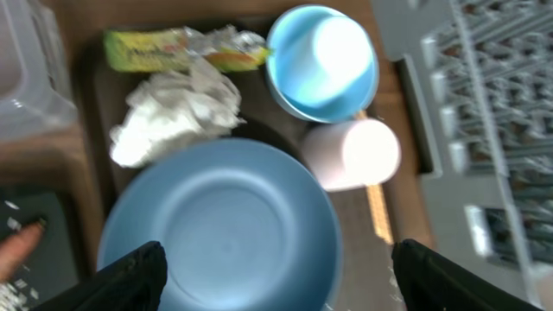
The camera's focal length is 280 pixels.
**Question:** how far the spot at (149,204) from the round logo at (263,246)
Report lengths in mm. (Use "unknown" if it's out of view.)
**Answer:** unknown

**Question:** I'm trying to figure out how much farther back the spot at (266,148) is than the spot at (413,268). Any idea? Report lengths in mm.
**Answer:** 172 millimetres

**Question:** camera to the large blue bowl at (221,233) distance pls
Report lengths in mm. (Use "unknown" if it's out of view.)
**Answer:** 281 millimetres

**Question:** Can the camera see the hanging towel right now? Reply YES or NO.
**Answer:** NO

